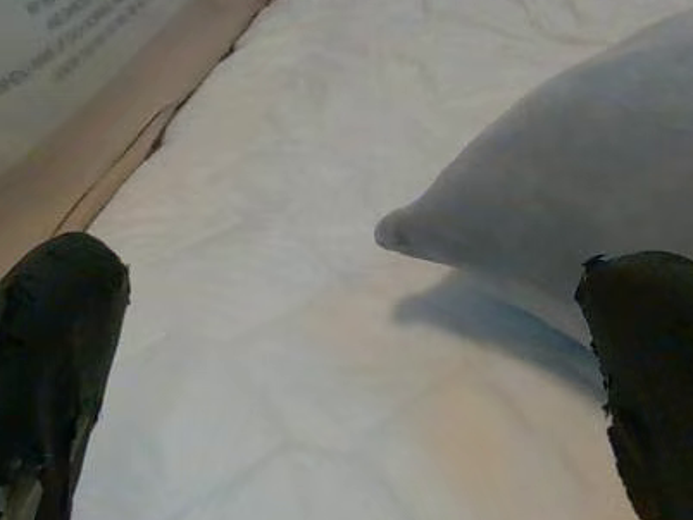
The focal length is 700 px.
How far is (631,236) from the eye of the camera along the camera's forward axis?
10.11 inches

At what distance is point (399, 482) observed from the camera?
0.316 metres

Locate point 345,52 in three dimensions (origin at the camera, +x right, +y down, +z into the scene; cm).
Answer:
(-0.2, -23.1, 76.9)

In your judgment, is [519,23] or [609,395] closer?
[609,395]

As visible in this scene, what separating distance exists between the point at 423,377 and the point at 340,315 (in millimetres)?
73

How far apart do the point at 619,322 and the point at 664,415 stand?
0.55 inches

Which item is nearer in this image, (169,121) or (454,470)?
(454,470)

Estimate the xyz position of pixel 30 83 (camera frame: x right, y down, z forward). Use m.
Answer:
(-0.275, -0.153, 0.582)

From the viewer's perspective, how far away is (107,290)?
0.095 meters

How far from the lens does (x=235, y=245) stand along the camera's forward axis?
0.499 m

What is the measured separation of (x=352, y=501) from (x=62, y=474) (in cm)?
25.4

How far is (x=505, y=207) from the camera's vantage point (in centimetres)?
30.5

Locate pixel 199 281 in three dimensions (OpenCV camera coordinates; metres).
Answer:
(-0.101, 0.015, 0.473)

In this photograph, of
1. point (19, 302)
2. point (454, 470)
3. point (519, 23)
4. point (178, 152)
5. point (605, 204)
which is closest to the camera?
point (19, 302)

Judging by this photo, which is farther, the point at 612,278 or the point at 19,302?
the point at 612,278

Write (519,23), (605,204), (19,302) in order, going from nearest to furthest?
(19,302), (605,204), (519,23)

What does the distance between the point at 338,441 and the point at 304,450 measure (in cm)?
1.7

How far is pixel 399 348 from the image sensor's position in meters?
0.382

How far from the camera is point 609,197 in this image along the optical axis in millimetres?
265

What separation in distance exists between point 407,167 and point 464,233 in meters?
0.219

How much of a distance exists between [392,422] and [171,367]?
0.140m

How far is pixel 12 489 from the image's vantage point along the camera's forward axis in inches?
2.46

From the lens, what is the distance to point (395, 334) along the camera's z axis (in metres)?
0.391
